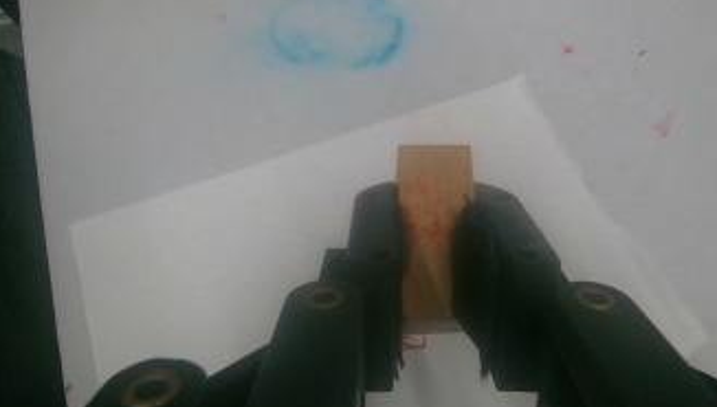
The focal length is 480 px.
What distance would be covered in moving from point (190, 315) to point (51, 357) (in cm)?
3.5

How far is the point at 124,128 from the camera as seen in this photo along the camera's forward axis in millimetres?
157

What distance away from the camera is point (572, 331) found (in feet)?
0.21

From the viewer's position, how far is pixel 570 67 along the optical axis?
167mm

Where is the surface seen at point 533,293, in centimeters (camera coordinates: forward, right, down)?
(7.2, 2.7, 1.4)

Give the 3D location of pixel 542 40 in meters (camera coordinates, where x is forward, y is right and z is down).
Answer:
(0.172, 0.068, -0.060)

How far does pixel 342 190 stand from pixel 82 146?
0.08 meters

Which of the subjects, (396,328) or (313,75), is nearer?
(396,328)

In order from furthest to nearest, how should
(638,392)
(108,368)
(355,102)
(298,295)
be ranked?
(355,102), (108,368), (298,295), (638,392)

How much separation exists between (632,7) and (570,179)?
8.6 centimetres

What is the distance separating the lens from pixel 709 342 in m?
0.12

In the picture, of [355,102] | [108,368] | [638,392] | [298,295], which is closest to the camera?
[638,392]

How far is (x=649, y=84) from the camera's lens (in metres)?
0.16

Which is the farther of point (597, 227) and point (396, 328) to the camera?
point (597, 227)

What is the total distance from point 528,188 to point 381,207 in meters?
0.07

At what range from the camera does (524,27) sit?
0.574 ft

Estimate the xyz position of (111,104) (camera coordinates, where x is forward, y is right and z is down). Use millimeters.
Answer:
(160, -80, -32)

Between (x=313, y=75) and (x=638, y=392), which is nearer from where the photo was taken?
(x=638, y=392)

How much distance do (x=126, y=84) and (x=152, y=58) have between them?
0.043 ft

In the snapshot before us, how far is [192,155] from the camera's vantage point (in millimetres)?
152

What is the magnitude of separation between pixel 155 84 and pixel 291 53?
46mm

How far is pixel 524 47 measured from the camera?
171mm

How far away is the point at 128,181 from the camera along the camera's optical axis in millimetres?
148
